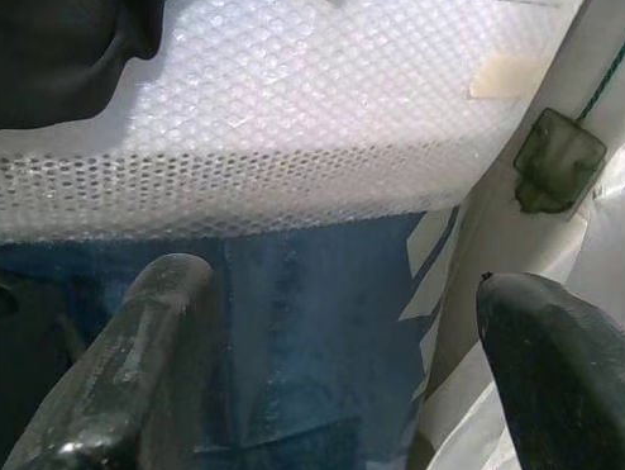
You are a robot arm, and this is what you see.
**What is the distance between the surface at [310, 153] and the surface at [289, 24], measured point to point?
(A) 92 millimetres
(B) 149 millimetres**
(A)

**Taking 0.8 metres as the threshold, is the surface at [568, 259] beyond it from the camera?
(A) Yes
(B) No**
(B)

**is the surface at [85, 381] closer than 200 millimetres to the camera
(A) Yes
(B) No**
(A)

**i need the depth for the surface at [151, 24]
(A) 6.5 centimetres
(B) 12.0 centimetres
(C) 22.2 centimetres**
(C)

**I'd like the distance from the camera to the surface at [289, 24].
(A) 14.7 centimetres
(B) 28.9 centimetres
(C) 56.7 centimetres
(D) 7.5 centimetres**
(B)

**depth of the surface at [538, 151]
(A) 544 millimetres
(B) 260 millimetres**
(A)

